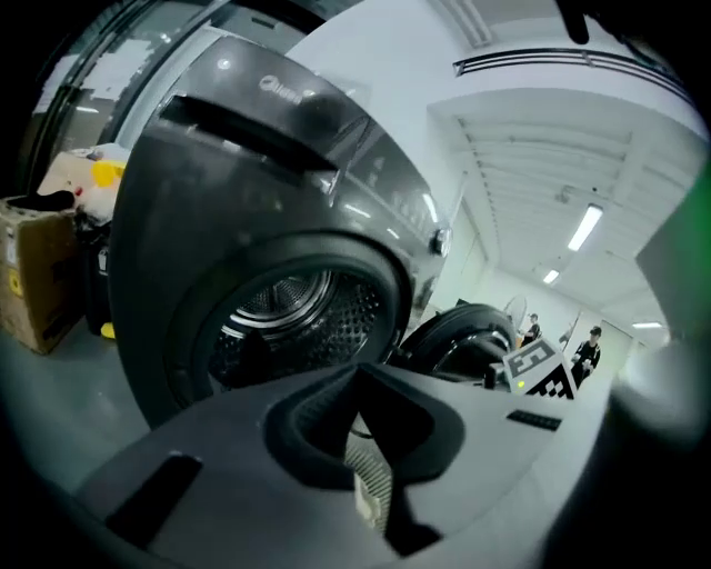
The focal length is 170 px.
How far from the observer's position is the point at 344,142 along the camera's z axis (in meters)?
0.153

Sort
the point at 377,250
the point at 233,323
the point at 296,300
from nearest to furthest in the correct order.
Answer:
1. the point at 377,250
2. the point at 233,323
3. the point at 296,300

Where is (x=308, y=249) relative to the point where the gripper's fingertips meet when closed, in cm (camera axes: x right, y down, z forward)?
(-6.4, -9.4, 8.1)

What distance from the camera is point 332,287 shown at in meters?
0.776

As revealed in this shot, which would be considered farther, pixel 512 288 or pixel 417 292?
pixel 512 288

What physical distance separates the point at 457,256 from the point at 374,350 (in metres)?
3.089

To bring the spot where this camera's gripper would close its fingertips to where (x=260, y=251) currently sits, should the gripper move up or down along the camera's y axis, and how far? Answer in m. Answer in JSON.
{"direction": "up", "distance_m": 0.087}

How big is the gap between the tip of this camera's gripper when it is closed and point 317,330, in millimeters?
693

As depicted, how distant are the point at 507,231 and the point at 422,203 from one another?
167.25 inches

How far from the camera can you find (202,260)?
0.121 m

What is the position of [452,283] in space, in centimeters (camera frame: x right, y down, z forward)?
(197.4, 0.6, 314.6)

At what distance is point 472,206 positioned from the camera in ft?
7.902

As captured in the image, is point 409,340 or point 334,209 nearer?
point 334,209

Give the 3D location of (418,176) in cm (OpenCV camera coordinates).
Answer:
(10.0, -17.4, 23.4)

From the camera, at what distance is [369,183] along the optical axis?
0.188 m

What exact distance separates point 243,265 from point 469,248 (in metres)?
3.935

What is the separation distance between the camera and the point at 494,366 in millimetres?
159

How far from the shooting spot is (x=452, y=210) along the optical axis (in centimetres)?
195.3

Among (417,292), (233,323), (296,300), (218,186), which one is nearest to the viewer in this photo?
(218,186)

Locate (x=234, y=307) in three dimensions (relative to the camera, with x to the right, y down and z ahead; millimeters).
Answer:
(-136, 27, 164)

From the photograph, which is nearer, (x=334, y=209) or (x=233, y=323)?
(x=334, y=209)

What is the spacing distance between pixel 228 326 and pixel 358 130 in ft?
2.424

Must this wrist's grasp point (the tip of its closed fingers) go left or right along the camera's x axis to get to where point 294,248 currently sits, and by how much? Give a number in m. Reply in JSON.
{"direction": "left", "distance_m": 0.077}

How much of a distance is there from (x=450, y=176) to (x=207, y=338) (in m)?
2.463

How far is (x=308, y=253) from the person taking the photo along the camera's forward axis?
194 millimetres

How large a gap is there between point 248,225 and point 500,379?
313 mm

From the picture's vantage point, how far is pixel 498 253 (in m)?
4.074
